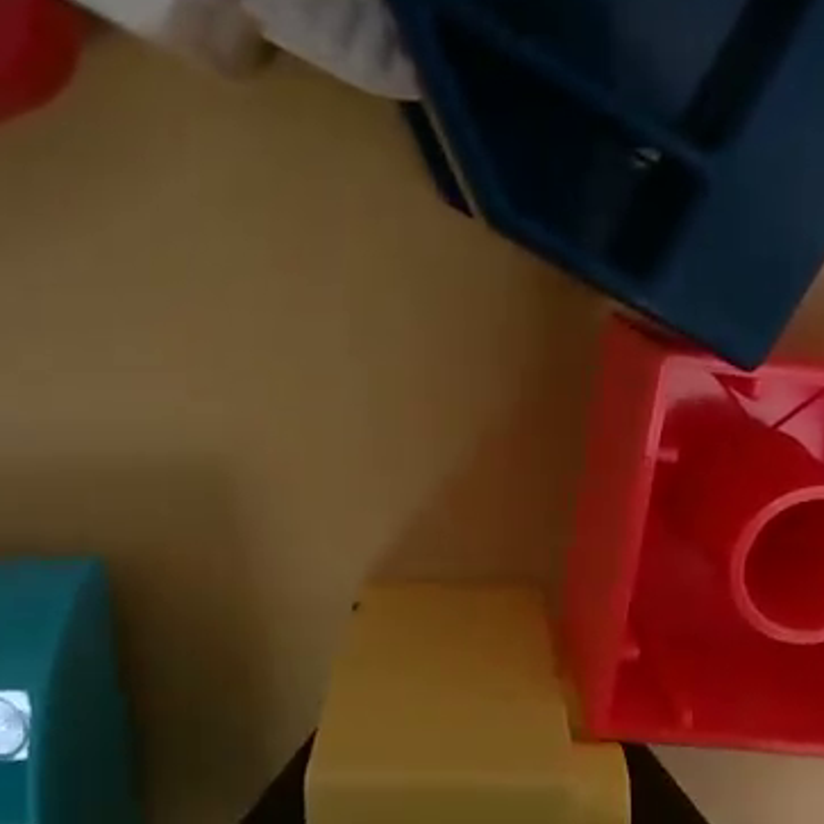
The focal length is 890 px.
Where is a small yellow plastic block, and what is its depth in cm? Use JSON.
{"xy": [457, 806], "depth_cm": 6.3}
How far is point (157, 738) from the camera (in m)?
0.096
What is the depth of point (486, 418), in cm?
8.7
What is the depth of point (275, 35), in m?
0.053
